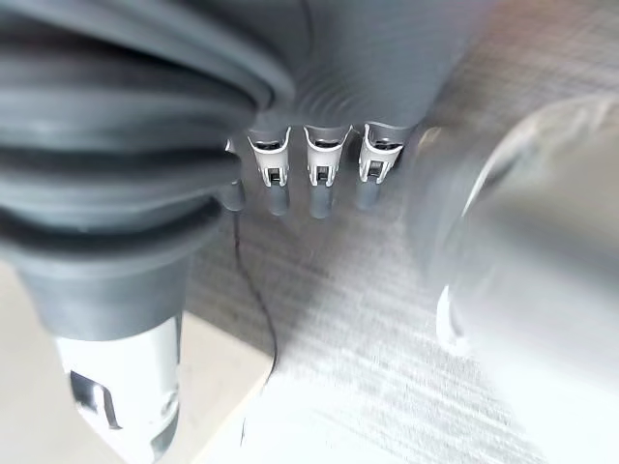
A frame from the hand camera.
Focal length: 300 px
the depth at the spot at (598, 80)?
389 mm
Which sits further from the lens, the spot at (350, 266) or the spot at (44, 108)?
the spot at (350, 266)
I want to know how far the spot at (411, 86) is from the camera.
92 mm
